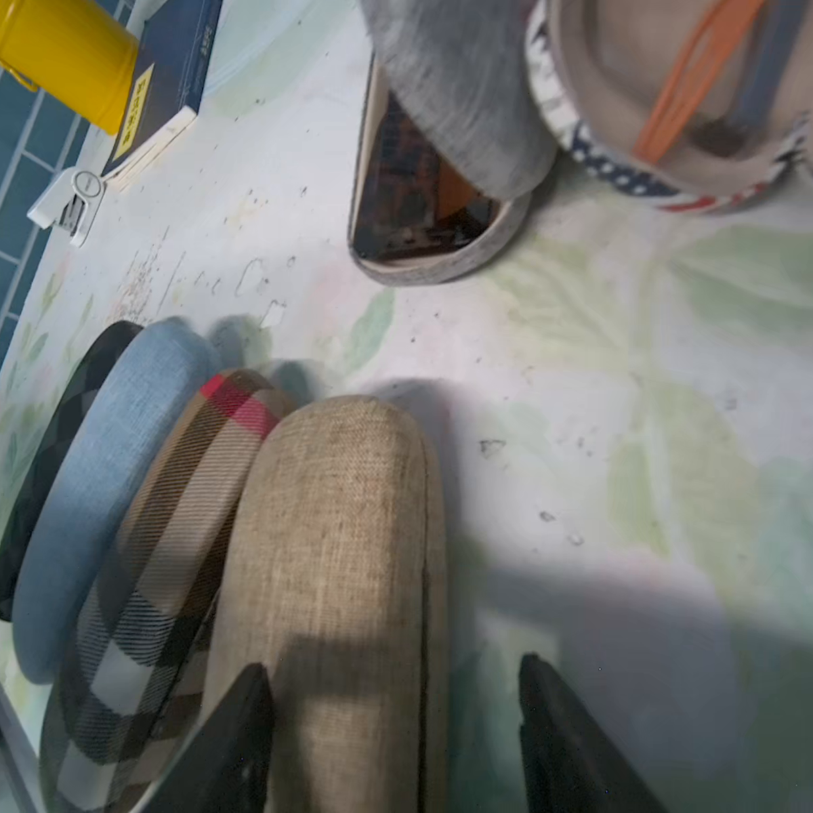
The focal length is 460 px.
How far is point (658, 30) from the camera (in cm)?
9.6
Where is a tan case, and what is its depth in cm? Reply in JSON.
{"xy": [338, 536], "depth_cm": 10.5}
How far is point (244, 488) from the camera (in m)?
0.14
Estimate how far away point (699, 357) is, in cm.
10.4
